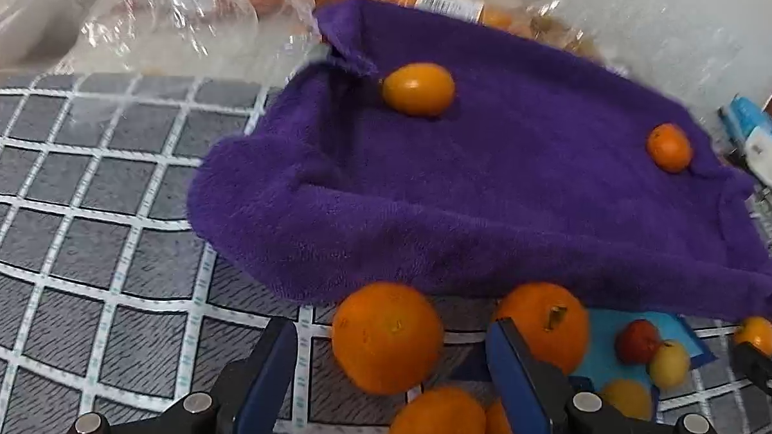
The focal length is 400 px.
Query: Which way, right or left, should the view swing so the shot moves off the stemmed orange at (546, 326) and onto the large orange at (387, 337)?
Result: left
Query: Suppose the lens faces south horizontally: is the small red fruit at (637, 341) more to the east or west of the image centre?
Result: west
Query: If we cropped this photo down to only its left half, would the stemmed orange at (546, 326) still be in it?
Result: no
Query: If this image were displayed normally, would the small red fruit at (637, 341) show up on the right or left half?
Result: right
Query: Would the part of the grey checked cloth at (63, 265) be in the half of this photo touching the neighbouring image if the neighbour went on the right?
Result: no
